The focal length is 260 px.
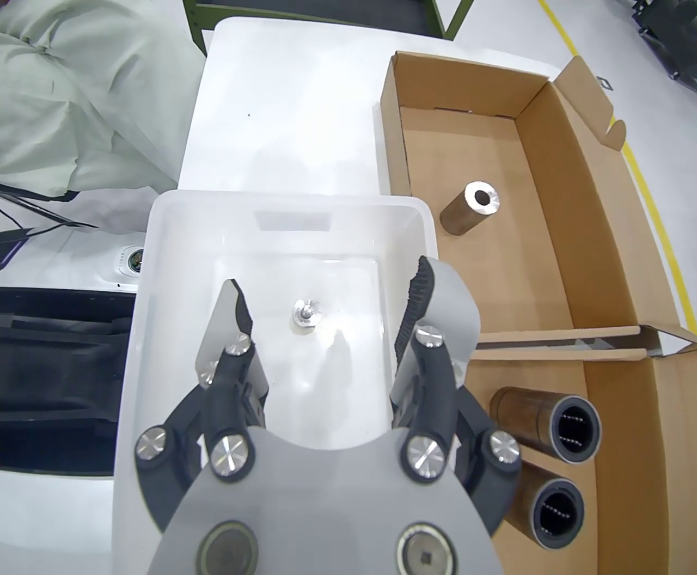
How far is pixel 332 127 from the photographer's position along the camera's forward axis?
32.9cm

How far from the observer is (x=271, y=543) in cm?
4.5

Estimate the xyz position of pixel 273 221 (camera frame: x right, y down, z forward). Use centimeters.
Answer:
(-5.4, -4.5, 21.1)

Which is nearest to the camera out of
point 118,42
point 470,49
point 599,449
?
point 599,449

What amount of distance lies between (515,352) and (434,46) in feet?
1.57

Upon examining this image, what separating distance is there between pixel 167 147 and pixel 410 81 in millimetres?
355

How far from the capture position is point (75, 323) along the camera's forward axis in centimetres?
53.3

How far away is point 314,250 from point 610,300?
30.6 centimetres

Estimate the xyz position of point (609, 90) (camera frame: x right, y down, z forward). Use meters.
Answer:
(1.812, -1.263, 1.535)

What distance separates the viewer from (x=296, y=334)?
0.829ft

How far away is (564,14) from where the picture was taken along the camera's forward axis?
1783mm

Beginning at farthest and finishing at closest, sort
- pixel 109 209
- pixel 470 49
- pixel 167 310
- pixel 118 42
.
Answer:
pixel 109 209 > pixel 470 49 > pixel 118 42 > pixel 167 310

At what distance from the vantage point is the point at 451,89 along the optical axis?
0.32 m

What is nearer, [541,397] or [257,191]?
[541,397]

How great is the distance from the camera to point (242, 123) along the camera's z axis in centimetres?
31.6

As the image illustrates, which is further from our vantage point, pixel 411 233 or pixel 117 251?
pixel 117 251

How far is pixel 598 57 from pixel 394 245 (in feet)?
9.32

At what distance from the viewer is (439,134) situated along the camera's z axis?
0.34m

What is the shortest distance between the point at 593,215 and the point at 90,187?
72.0cm

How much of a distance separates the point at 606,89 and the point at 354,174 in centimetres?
243.7

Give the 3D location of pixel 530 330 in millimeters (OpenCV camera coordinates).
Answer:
(208, 57, 275)

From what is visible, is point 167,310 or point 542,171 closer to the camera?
point 167,310

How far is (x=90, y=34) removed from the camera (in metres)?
0.28
